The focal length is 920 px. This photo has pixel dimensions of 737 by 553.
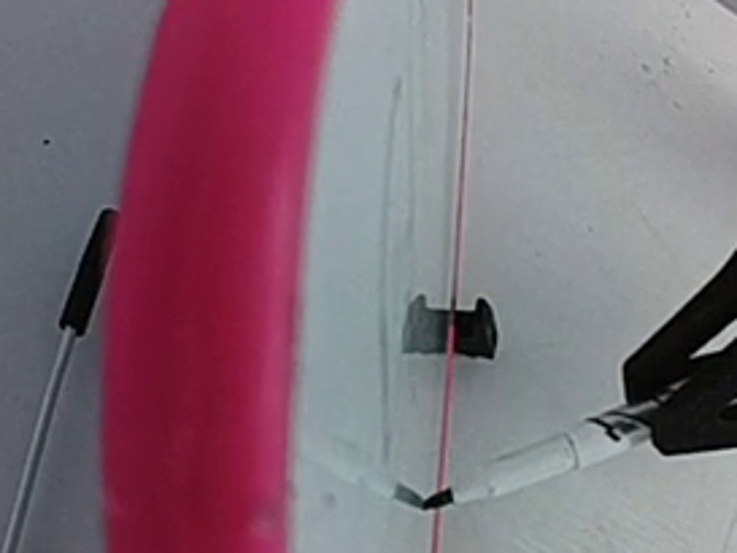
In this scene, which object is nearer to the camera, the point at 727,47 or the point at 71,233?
the point at 71,233

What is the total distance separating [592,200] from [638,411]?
0.975 feet

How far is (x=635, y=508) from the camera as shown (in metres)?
0.383

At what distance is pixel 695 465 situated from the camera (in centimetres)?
40.8

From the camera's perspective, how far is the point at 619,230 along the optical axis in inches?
18.86

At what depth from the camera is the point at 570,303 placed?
0.438m

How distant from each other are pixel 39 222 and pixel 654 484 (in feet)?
0.957

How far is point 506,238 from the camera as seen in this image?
0.446 metres

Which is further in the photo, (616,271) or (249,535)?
(616,271)

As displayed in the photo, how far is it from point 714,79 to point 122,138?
0.412 metres

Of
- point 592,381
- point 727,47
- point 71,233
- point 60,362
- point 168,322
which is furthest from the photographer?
point 727,47

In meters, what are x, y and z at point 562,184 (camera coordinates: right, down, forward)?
(0.104, -0.049, 0.483)

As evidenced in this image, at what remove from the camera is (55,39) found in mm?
427

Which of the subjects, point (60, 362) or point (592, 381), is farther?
point (592, 381)

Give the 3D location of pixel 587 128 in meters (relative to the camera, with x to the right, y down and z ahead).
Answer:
(0.126, -0.086, 0.518)

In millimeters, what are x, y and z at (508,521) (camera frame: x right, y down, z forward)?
(57, 99, 360)

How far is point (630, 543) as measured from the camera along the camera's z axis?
1.220 ft

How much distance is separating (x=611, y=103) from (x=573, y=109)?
0.110 ft

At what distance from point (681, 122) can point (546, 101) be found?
10.3 centimetres

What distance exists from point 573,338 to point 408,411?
10.2 cm

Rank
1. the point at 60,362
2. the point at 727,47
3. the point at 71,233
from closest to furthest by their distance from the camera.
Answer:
1. the point at 60,362
2. the point at 71,233
3. the point at 727,47

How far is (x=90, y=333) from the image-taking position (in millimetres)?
346

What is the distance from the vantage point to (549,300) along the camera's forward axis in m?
0.433
